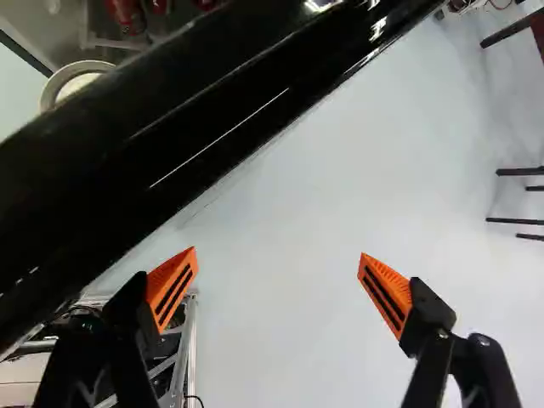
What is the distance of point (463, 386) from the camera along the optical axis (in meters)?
0.095

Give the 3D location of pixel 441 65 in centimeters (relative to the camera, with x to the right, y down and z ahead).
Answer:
(96.5, -86.6, 115.6)

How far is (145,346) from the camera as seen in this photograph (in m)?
0.111

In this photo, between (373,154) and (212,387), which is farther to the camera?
(373,154)

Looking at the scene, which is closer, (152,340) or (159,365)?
(152,340)

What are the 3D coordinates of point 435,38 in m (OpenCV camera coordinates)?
(0.919, -1.013, 1.131)

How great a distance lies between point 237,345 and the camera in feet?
2.874

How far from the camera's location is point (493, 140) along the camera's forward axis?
1.336m

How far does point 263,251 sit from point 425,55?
1.411 metres

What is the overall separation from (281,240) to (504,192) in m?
1.714

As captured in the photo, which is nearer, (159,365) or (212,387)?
(159,365)

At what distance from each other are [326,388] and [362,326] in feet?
1.171

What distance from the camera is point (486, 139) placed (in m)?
1.312

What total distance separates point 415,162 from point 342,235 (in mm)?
613

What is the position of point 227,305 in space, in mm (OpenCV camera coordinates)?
(-215, 394, 855)

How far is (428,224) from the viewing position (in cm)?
119.2

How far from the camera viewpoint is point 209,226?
0.821 m

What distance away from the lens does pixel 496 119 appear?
133.7 centimetres

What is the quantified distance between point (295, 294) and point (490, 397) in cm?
93.3

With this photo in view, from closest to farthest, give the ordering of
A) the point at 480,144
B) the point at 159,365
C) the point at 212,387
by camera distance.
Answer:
1. the point at 159,365
2. the point at 212,387
3. the point at 480,144

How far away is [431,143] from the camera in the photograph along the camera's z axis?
1.162 meters

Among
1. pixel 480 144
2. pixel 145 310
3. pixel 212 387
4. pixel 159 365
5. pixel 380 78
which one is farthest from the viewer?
pixel 480 144

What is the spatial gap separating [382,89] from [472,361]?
127.3 centimetres
